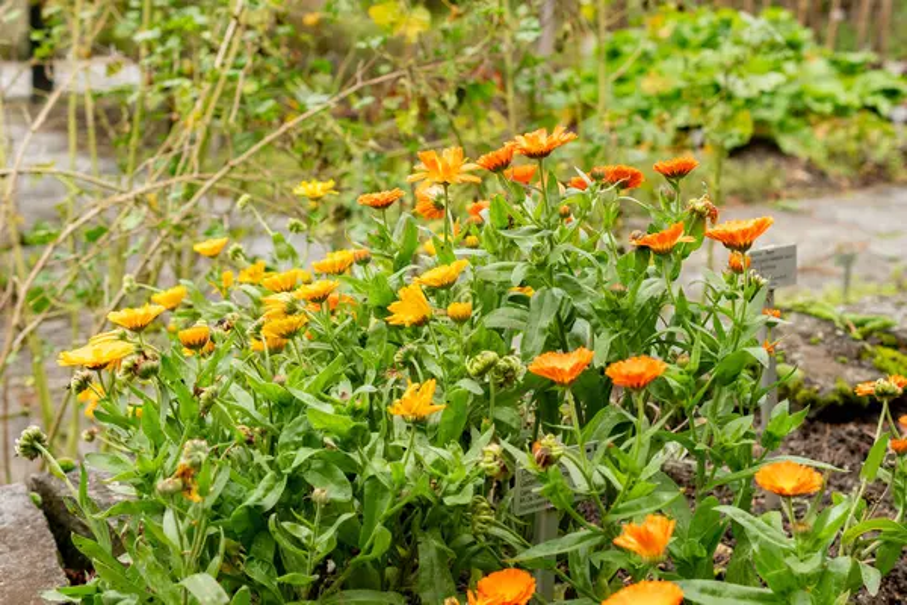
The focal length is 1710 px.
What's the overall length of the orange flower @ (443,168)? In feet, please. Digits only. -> 0.2
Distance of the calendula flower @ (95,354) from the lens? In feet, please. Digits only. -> 4.7
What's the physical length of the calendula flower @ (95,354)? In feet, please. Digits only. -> 0.2
